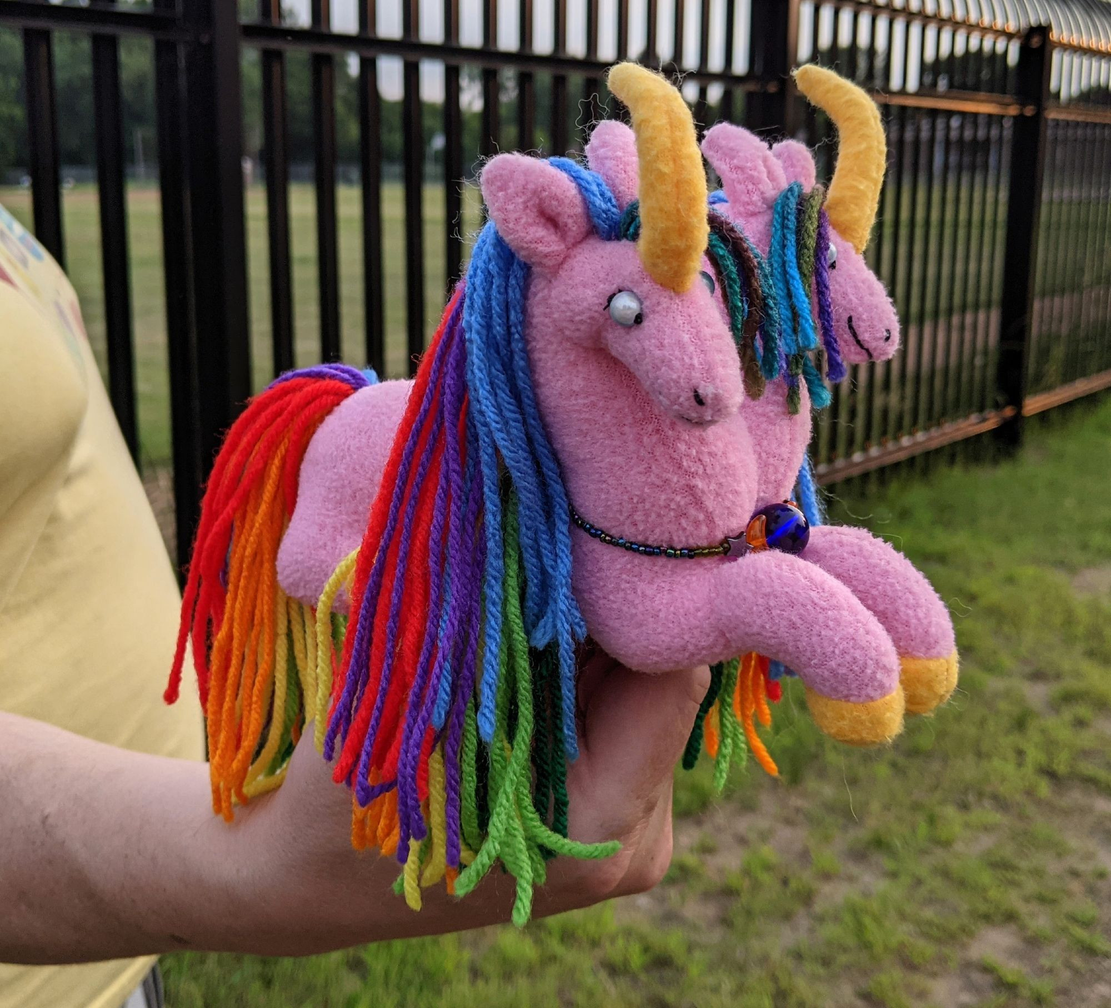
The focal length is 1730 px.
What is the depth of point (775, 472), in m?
0.522
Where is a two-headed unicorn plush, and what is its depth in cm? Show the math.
Pixel: (566, 496)
Edges: (226, 816), (880, 130)
Size in pixels = √((880 − 226)² + (816 − 130)²) = 948 px
Physical size ≈ 27.2 cm
Depth = focal length × physical size / size in pixels = 1730 × 27.2 / 948 = 49.6 cm
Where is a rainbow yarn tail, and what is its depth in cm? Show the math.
Pixel: (251, 594)
Edges: (228, 817), (284, 374)
Size in pixels = √((284 − 228)² + (817 − 374)²) = 447 px
Physical size ≈ 14.4 cm
Depth = focal length × physical size / size in pixels = 1730 × 14.4 / 447 = 55.7 cm
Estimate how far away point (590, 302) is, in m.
0.480
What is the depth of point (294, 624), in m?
0.554
